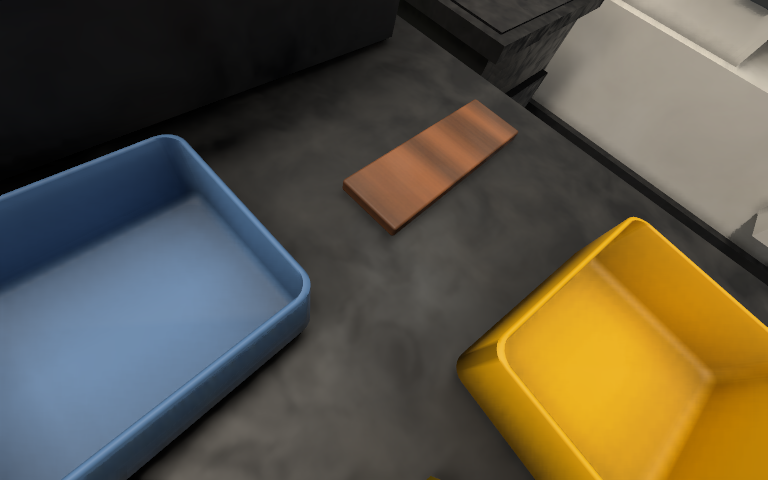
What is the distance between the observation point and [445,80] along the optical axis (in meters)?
0.313

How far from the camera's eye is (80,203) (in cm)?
14.9

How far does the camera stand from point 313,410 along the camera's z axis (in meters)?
0.155

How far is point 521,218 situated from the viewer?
24.3 cm

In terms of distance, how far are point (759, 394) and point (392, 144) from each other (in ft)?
0.851

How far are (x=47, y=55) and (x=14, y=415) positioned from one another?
0.160 m

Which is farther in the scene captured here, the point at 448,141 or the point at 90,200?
the point at 448,141

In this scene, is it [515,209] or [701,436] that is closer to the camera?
[701,436]

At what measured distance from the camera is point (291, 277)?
148mm

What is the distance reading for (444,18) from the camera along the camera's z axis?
2.381ft

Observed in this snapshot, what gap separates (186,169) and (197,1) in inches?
3.80

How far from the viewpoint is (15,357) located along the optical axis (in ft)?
0.457

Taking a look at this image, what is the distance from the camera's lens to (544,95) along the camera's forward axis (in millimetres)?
1523

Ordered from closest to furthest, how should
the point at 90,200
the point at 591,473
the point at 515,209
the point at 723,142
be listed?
the point at 591,473 → the point at 90,200 → the point at 515,209 → the point at 723,142

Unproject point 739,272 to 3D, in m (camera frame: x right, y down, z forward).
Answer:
(0.286, 0.026, 0.261)

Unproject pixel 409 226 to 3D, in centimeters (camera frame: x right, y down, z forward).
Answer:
(1.7, -0.9, 21.9)

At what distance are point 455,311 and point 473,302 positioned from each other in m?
0.014

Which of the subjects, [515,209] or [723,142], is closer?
[515,209]

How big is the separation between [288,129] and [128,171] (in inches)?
4.39

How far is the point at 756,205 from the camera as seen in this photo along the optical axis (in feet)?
4.001

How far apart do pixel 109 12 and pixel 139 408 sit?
0.187m

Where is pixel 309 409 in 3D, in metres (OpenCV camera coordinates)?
(-0.036, 0.081, 0.155)

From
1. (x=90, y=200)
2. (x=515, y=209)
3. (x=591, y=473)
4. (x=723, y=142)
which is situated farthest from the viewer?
(x=723, y=142)
